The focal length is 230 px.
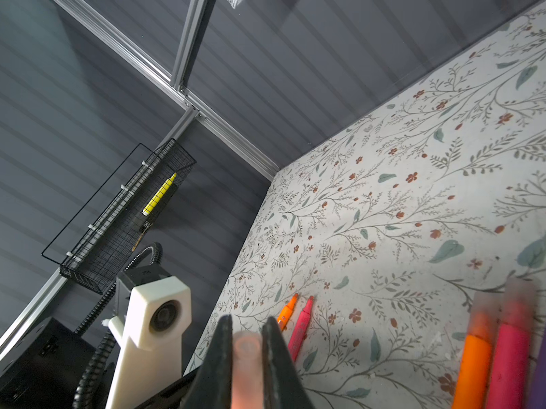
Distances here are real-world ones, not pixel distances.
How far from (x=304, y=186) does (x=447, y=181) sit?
13.36 inches

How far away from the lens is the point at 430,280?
25.8 centimetres

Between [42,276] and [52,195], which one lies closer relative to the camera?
[42,276]

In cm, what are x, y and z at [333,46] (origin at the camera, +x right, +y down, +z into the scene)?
(13.1, -32.9, 51.7)

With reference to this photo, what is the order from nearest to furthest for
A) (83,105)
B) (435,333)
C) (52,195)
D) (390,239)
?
(435,333) < (390,239) < (52,195) < (83,105)

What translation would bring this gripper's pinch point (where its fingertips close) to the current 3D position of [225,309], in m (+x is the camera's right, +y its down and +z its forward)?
(-0.114, 0.202, 0.486)

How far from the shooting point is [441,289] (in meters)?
0.246

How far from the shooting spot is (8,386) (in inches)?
5.45

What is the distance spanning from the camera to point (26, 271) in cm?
47.3

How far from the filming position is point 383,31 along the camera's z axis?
0.469m

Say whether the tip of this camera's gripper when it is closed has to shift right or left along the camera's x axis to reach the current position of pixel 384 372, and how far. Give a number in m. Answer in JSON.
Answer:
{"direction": "right", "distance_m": 0.119}

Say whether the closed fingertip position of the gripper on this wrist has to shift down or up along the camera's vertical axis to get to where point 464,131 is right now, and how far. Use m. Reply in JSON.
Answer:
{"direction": "up", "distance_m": 0.140}

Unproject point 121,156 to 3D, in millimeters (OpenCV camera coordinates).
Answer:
(-451, -134, 634)

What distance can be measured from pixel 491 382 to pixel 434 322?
0.180 ft

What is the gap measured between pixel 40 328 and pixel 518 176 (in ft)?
1.482

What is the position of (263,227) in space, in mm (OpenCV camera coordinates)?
(-33, 63, 684)

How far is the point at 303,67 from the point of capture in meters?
0.574

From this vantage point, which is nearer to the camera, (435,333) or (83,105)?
(435,333)

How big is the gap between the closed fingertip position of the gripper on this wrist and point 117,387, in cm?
10.4

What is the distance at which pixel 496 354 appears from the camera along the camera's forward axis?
0.187 m

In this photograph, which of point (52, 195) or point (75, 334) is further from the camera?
point (52, 195)

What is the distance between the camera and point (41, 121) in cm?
54.5

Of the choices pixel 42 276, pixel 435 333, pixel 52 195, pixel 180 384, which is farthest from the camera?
pixel 52 195

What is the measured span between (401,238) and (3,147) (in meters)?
0.860

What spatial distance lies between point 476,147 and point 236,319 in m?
0.497

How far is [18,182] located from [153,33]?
1.727ft

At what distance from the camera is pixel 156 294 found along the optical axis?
0.130 meters
